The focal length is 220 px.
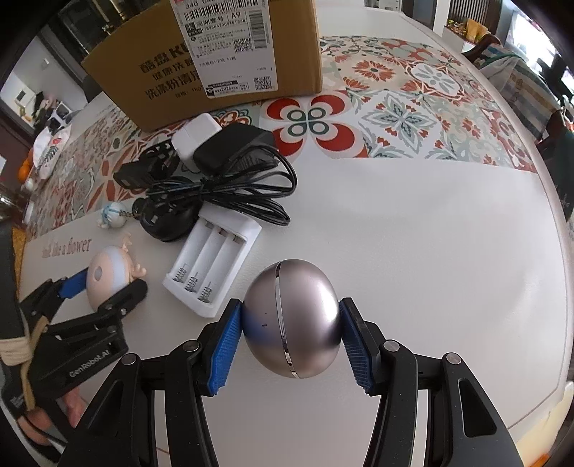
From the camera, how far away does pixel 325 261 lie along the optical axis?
0.14 metres

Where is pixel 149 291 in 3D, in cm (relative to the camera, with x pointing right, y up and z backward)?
(-12.2, -3.8, -16.1)

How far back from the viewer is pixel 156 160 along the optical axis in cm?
16.8

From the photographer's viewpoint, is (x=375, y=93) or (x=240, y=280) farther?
(x=375, y=93)

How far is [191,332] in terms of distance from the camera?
0.15 meters

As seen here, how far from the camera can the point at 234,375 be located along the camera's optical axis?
133mm

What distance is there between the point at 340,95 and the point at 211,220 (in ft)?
0.58

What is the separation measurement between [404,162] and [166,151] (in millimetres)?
230

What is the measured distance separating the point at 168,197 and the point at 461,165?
25.0 centimetres

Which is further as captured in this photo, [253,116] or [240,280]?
[253,116]

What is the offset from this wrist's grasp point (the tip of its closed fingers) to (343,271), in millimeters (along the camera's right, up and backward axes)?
(34, 21, -11)

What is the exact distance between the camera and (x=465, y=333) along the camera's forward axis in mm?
113

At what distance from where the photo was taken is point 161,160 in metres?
0.17

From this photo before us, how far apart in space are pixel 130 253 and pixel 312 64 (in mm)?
248

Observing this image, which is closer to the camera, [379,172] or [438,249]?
[438,249]

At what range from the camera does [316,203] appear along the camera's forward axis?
156mm

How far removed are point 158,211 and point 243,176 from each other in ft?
0.24

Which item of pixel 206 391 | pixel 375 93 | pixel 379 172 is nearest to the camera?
pixel 206 391

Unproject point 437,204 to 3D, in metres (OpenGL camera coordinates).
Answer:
(0.114, 0.033, -0.141)

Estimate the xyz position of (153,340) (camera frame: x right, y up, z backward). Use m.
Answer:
(-0.115, -0.078, -0.149)

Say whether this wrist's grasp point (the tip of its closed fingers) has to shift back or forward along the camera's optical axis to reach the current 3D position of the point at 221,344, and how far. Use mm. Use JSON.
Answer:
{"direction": "back", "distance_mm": 52}

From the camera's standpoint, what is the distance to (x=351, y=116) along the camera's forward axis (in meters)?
0.17

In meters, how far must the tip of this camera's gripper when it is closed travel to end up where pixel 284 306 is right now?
0.03

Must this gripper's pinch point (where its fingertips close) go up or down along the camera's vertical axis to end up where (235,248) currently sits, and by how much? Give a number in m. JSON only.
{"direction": "up", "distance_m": 0.036}

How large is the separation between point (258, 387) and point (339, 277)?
0.307ft

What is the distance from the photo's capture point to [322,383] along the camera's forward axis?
12.3 centimetres

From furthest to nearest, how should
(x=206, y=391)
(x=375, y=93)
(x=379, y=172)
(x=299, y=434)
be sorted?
(x=375, y=93)
(x=379, y=172)
(x=299, y=434)
(x=206, y=391)
